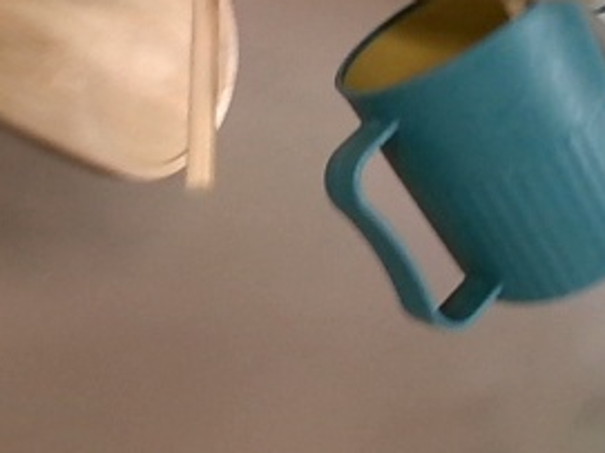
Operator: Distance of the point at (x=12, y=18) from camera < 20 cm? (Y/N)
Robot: N
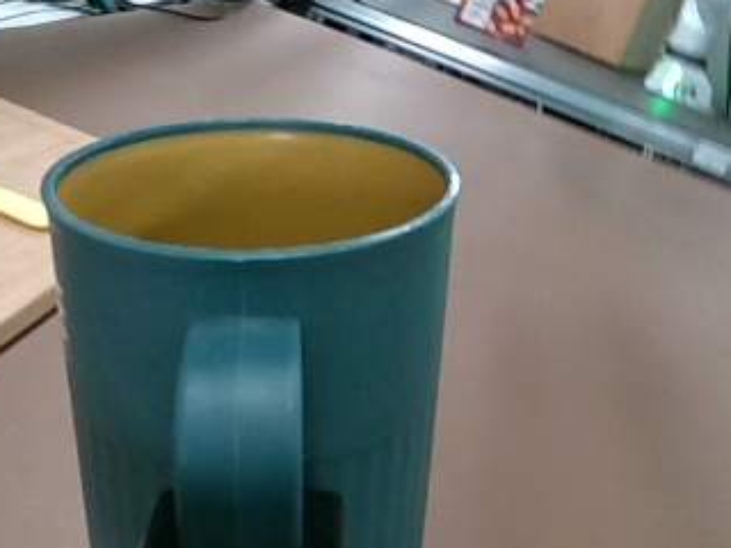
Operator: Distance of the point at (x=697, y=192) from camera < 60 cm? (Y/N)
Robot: N
